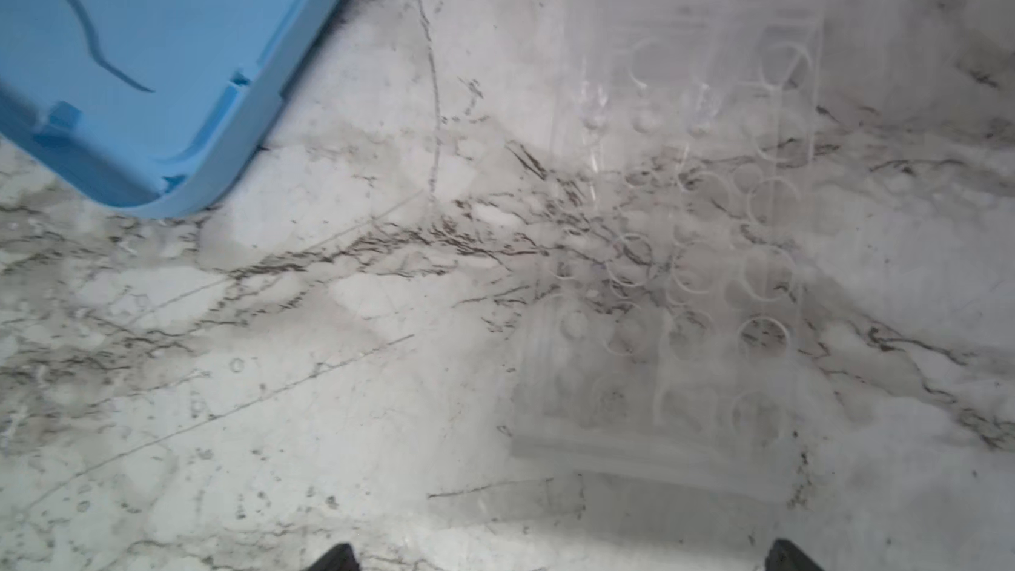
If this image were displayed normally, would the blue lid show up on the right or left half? left
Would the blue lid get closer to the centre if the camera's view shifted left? yes
